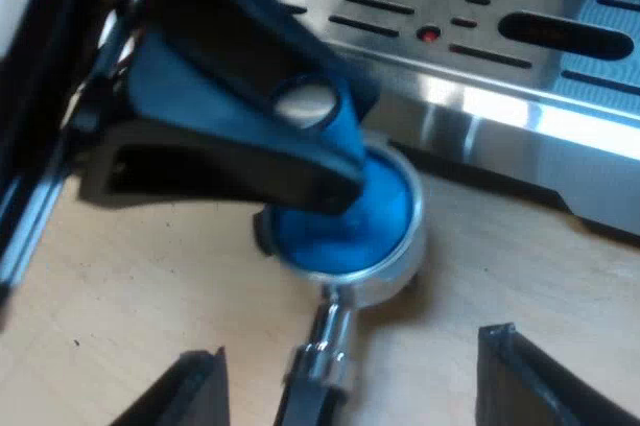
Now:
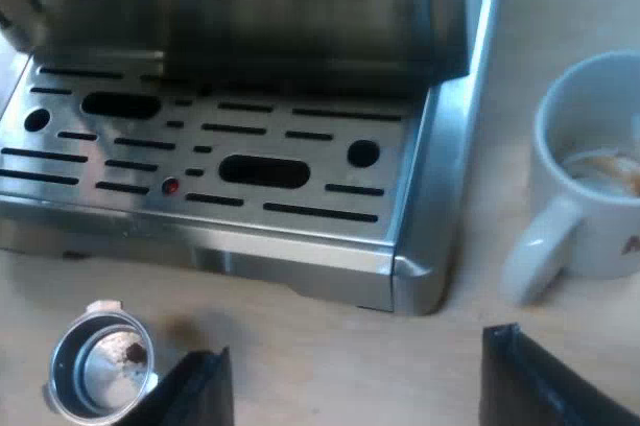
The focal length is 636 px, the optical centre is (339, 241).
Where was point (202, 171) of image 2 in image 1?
[474, 24]
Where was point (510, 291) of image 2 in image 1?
out of view
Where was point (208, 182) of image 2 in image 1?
[482, 36]
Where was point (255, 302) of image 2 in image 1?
[483, 218]
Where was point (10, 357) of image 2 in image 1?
[152, 213]
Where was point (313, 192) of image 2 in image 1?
[636, 69]
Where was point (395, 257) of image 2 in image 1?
out of view
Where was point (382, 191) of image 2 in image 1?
out of view
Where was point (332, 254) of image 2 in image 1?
out of view
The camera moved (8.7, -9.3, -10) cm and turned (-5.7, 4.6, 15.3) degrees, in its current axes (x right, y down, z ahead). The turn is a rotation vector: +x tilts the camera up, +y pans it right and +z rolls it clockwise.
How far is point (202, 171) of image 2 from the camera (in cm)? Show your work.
Same point in image 1: (474, 24)
Lens distortion: small
Corrected for the turn = (474, 24) rotated by (5.7, -4.6, -15.3) degrees = (354, -69)
Parallax in y = -69 − 171 = -240 px
Pixels from centre = -69 − 241 = -310 px
Depth = (focal length × move down − pixels from centre × move ahead) ÷ parallax = (636 × (-9.3) − (-310) × (-10)) ÷ (-240) = (-5914.8 − 3100) ÷ (-240) = -9014.8 ÷ (-240) = 37.6 cm
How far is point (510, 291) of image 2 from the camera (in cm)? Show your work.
Same point in image 1: out of view, so can't triangulate
Depth ≈ 31.5 cm
